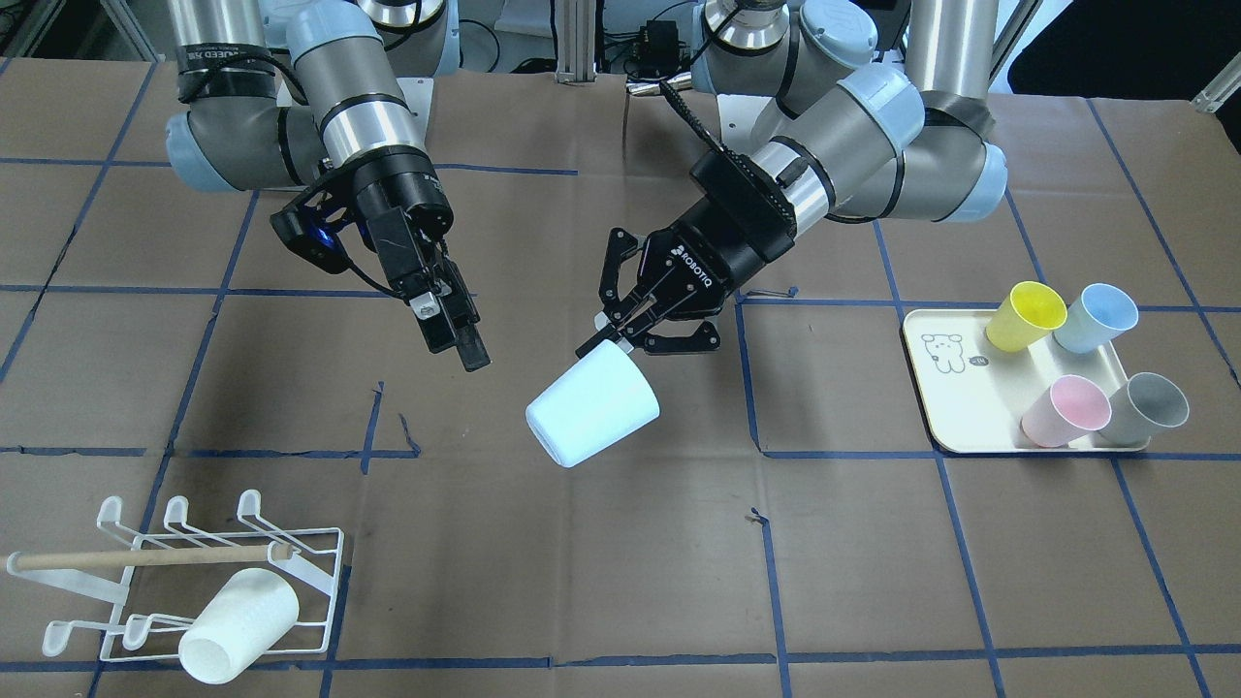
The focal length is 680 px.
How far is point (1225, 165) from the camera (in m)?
1.17
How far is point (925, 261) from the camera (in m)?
1.04
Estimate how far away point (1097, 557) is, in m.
0.82
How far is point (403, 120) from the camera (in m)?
0.55
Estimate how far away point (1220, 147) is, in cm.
119.1
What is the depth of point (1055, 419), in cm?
83.7
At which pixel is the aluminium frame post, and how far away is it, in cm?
(575, 19), 109.2 cm
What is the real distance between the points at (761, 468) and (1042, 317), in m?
0.45
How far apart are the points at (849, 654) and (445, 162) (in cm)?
90.1
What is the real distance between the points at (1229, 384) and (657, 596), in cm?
86.1
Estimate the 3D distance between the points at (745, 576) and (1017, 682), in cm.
31.3
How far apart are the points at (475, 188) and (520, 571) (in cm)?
59.3
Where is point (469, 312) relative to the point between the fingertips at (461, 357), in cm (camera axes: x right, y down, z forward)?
-0.5, -3.8, 4.9
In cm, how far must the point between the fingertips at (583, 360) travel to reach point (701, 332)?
9.6
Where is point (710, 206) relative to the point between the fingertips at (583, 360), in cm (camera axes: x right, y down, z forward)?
9.9, -11.9, -1.9
